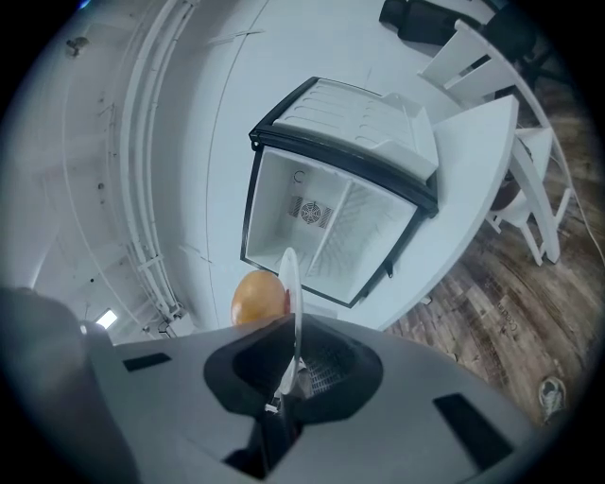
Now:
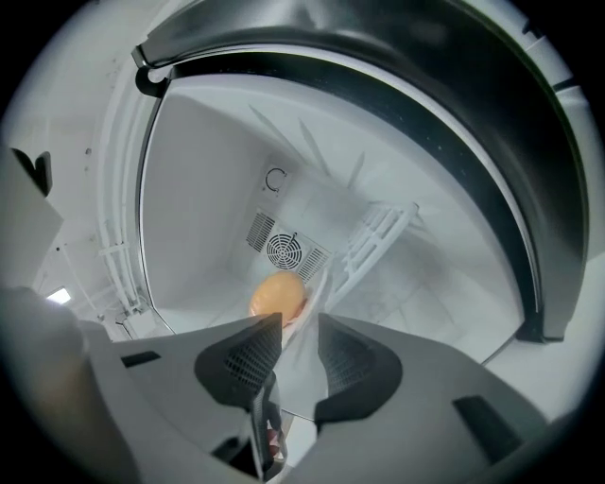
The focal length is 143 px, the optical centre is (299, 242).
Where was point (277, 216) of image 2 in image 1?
[303, 195]
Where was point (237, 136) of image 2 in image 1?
[283, 161]
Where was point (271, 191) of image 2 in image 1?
[298, 183]
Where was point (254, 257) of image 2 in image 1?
[294, 221]
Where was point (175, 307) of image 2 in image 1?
[257, 254]
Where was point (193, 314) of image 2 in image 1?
[268, 256]
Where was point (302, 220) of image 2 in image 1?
[317, 194]
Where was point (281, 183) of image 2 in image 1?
[302, 178]
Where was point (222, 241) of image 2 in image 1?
[275, 215]
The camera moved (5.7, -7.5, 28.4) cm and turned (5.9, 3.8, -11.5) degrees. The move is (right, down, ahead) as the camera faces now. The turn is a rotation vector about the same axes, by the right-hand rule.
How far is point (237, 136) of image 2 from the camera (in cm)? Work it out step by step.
Match in image 1: (283, 161)
Lens distortion: too large to triangulate
Depth ≈ 17.1 cm
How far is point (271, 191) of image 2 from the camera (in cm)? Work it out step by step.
Match in image 1: (298, 183)
Lens distortion: small
Corrected for the turn = (298, 183) rotated by (-5.9, -3.8, 11.5) degrees = (299, 200)
Disparity in x = 299 − 271 = 28 px
Pixels from centre = 299 − 299 = 0 px
Depth = (focal length × move right − pixels from centre × move ahead) ÷ disparity = (143 × 5.7 − 0 × 28.4) ÷ 28 = (815.1 − 0) ÷ 28 = 815.1 ÷ 28 = 29.1 cm
